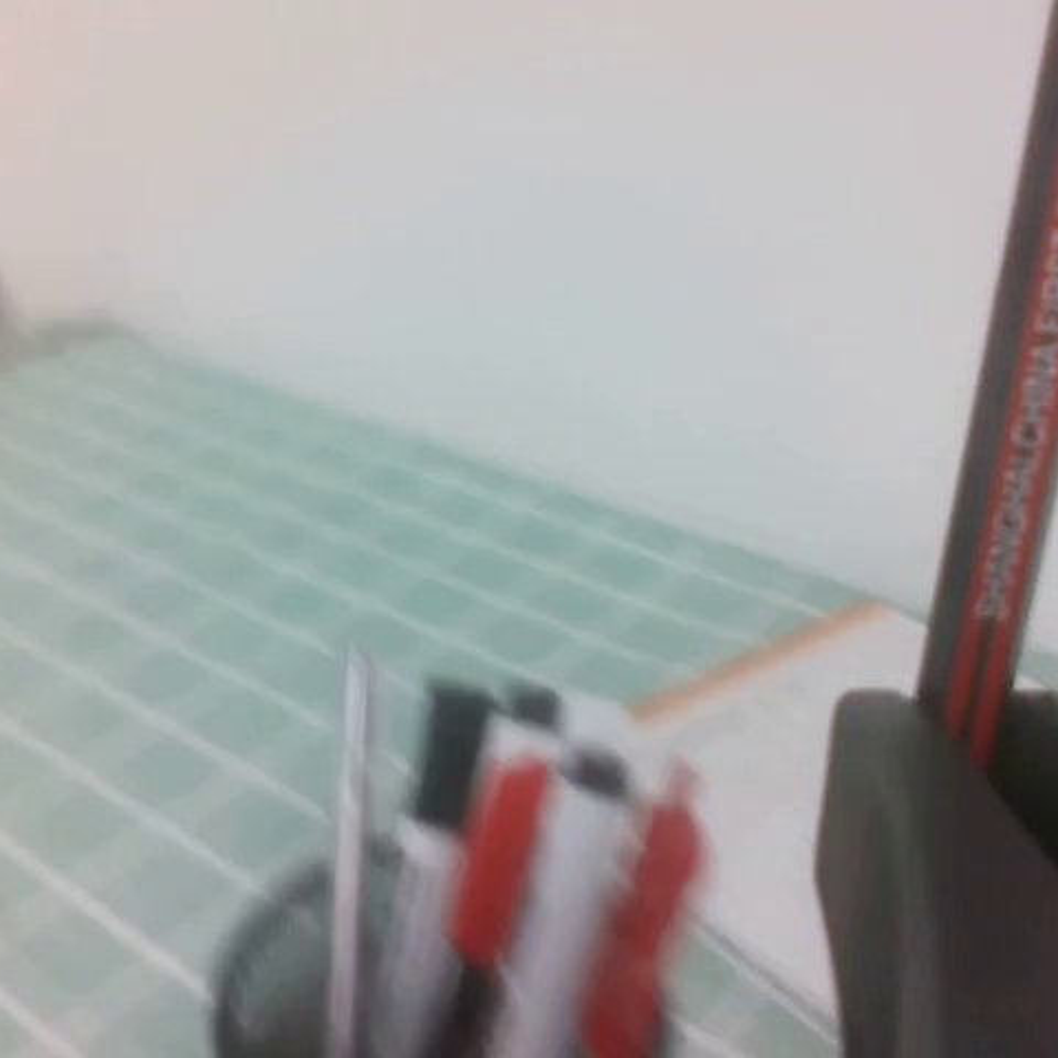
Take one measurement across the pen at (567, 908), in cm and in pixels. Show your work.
Actual size ≈ 1.4 cm
Opposite edges: (535, 900), (605, 918)
Size in pixels = sqrt((605 - 535)^2 + (918 - 900)^2) = 72 px
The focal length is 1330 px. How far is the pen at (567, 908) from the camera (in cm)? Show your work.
Distance from the camera = focal length * actual size / size in pixels = 1330 * 1.4 / 72 = 25.9 cm
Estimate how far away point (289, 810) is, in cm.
46.1
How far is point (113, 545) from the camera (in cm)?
64.0
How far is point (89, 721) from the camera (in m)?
0.515
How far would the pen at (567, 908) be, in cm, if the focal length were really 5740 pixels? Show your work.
Distance from the camera = focal length * actual size / size in pixels = 5740 * 1.4 / 72 = 111.6 cm
